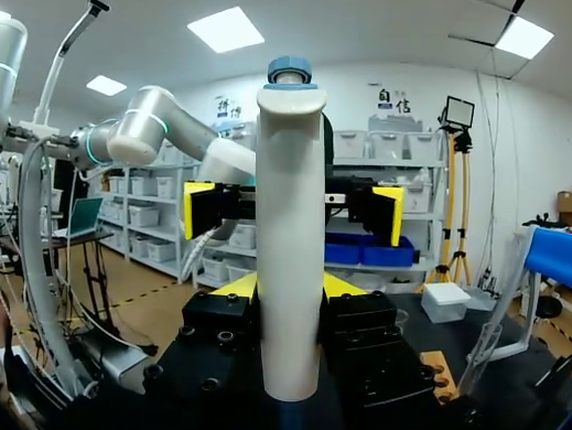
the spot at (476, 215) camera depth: 1.85m.
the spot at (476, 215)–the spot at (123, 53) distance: 4.43m.
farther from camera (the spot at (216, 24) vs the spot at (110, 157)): The spot at (216, 24).
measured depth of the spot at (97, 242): 1.17m.
